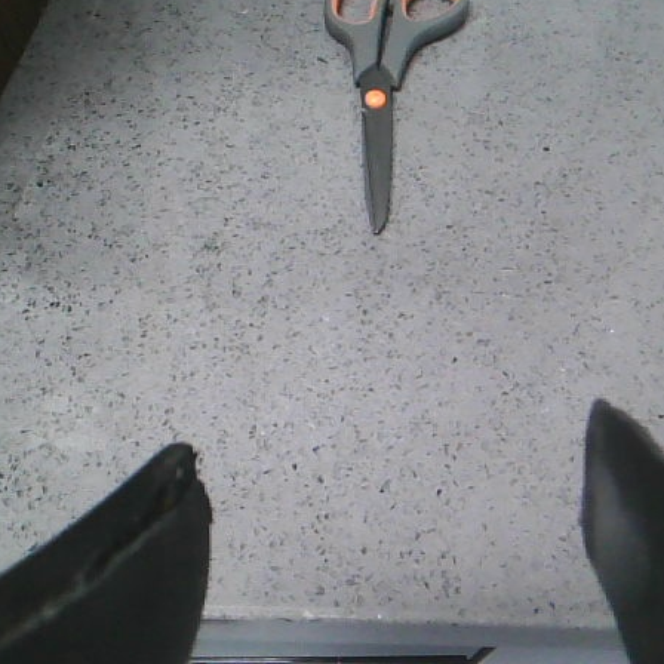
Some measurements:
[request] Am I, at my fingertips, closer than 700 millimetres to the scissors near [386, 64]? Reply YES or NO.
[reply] YES.
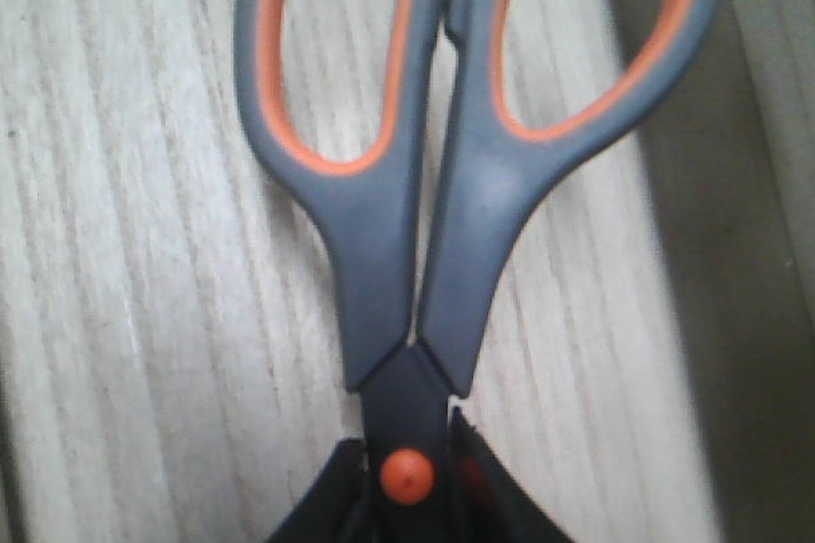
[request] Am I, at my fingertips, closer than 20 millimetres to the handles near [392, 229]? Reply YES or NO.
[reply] NO.
